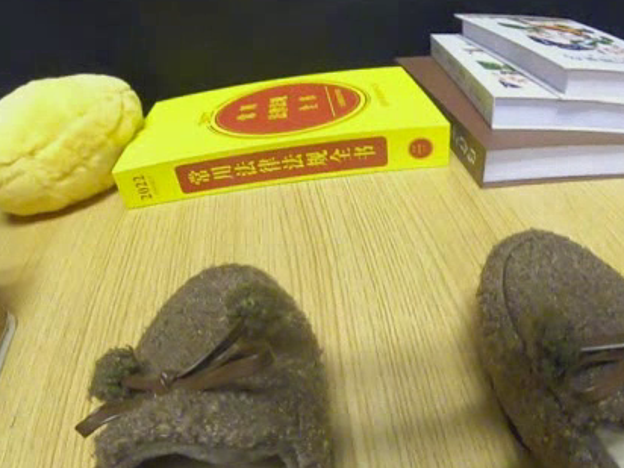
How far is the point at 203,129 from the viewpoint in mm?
409

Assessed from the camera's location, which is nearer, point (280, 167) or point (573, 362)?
point (573, 362)

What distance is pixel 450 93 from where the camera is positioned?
1.370ft

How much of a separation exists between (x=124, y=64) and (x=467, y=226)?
51.3cm

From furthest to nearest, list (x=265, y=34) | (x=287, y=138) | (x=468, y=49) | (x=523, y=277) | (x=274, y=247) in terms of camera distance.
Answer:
(x=265, y=34) > (x=468, y=49) > (x=287, y=138) > (x=274, y=247) > (x=523, y=277)

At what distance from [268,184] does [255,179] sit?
0.037ft

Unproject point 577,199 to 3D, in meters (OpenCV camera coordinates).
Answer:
(0.188, -0.036, 0.320)

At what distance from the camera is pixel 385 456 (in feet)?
0.582

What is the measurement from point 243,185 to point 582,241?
0.249 m

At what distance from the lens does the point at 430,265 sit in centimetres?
27.8

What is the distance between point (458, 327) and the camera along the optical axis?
0.234 meters

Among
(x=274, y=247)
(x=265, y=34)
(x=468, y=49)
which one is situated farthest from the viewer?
(x=265, y=34)

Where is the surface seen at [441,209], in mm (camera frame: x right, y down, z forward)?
(87, -21, 328)

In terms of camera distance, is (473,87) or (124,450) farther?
(473,87)

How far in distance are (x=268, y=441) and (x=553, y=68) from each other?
0.346 metres

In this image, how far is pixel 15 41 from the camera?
54.8cm

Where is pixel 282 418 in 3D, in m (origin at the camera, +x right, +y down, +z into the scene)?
(-0.009, 0.062, 0.136)

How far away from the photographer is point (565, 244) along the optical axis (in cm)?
19.4

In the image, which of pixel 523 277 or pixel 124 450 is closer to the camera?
pixel 124 450

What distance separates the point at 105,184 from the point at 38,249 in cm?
8.5

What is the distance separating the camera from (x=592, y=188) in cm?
33.1

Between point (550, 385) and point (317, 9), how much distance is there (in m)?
0.572

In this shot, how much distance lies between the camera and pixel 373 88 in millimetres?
444
